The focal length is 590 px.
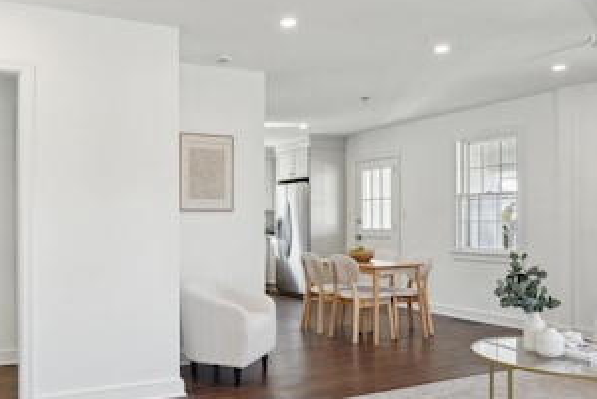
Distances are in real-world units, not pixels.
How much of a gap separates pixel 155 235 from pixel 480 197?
4.79 metres

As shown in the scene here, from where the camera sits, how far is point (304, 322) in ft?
22.0

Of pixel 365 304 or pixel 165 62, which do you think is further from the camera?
pixel 365 304

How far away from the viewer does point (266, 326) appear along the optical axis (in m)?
4.53

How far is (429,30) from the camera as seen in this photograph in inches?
180

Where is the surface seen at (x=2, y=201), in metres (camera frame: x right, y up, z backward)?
(-2.52, -0.02, -4.72)

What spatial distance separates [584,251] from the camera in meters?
6.52

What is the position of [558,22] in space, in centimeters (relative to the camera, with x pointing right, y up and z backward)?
(178, 123, -449)

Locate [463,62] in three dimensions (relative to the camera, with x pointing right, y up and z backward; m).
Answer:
(1.40, 1.20, -5.50)

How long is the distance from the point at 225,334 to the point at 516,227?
4199 mm

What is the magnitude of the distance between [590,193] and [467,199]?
1493mm

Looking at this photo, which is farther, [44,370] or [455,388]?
[455,388]

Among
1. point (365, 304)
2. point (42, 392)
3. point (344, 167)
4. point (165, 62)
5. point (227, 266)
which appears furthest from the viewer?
point (344, 167)

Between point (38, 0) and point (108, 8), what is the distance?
0.43 m

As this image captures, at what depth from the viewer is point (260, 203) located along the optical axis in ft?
17.2

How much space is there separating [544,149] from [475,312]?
6.77 feet

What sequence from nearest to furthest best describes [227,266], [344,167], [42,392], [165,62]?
[42,392] < [165,62] < [227,266] < [344,167]

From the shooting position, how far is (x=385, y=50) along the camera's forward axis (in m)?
5.07

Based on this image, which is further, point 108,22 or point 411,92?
point 411,92

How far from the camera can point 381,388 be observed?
4.35 m

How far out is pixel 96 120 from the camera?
148 inches

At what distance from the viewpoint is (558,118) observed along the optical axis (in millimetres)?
6705

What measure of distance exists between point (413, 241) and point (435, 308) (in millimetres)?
957
